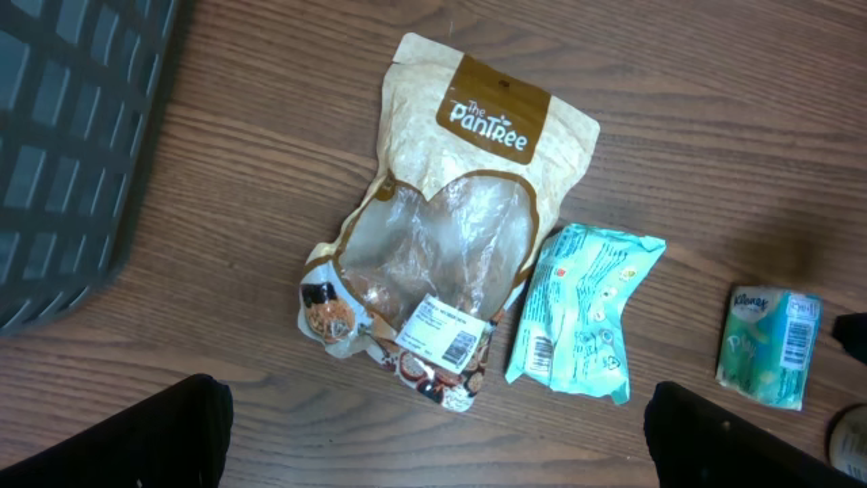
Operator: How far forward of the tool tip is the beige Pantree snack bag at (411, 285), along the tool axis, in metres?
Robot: 0.166 metres
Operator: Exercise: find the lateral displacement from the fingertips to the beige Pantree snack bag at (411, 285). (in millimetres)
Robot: left by 14 millimetres
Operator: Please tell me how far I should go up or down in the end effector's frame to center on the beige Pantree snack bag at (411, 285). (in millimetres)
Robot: down by 72 millimetres
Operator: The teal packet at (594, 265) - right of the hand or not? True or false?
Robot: true
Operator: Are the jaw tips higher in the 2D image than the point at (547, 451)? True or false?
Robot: true
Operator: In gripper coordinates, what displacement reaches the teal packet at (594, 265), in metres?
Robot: right by 0.104 metres; down by 0.066 metres; forward by 0.181 metres
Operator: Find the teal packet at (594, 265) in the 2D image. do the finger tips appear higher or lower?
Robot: lower
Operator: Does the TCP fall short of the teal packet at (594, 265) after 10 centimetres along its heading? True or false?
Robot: true
